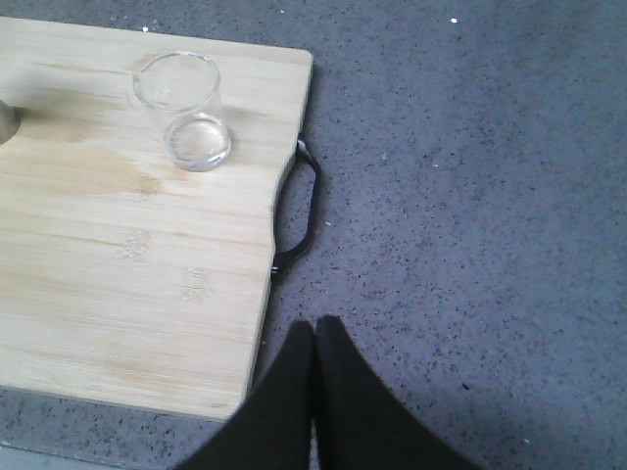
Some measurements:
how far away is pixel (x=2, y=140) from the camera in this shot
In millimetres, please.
327 mm.
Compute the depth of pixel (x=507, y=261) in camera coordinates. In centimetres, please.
31.2 cm.
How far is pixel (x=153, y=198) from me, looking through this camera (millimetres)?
309 mm.
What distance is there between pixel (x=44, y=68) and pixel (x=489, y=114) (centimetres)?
34.0 cm.
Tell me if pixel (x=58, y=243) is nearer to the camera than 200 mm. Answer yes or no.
No.
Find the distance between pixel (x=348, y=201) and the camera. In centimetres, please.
33.2 cm.
